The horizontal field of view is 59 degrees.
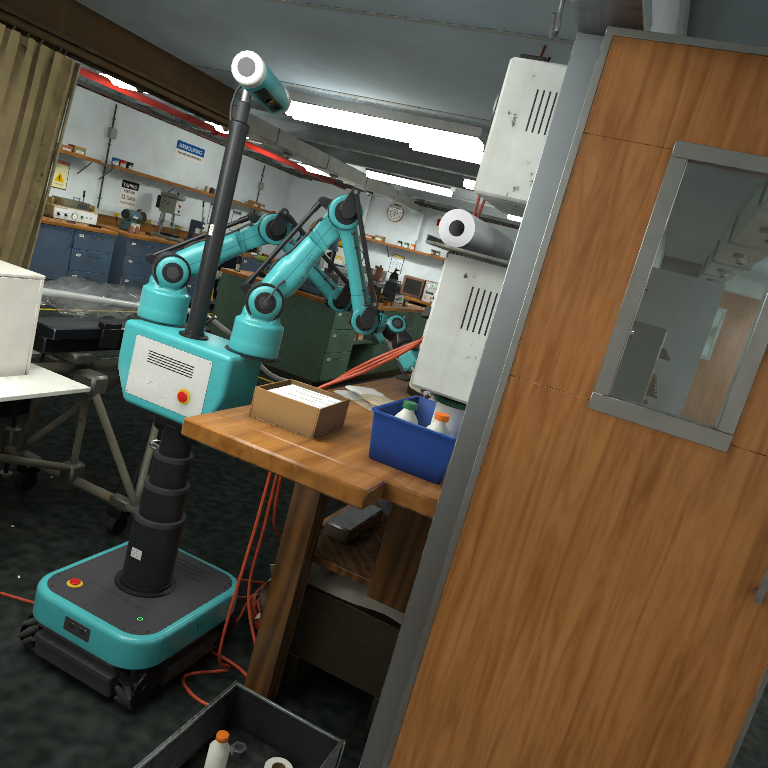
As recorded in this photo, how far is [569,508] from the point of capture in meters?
1.18

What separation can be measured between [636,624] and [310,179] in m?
11.54

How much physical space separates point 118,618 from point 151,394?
0.67m

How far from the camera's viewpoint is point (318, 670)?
2.43 meters

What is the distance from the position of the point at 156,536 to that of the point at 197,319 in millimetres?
699

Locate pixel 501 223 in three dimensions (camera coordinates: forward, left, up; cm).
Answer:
(1034.4, -178.8, 244.2)

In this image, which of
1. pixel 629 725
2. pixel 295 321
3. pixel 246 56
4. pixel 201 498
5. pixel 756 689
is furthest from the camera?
pixel 295 321

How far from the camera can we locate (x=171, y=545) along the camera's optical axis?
2.18 meters

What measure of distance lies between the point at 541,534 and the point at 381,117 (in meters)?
3.00

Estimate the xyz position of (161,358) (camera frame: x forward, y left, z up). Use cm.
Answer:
(201.9, 66.1, 7.6)

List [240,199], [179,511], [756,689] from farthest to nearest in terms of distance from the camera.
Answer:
[240,199] → [179,511] → [756,689]

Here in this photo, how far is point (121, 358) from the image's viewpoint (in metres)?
2.08

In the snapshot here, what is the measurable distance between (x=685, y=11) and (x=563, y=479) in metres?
1.22

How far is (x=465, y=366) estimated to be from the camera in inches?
59.90

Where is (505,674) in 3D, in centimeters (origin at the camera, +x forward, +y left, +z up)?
(125.1, -22.4, -53.5)

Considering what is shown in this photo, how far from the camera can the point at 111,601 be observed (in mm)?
2095

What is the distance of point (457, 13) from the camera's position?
2.06 meters

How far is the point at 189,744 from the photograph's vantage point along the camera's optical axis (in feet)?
5.95

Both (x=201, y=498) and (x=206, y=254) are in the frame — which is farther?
(x=201, y=498)

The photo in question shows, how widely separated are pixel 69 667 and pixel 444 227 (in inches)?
66.62

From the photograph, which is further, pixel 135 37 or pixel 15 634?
pixel 135 37

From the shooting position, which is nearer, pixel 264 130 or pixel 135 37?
pixel 135 37

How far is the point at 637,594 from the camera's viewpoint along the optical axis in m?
1.15
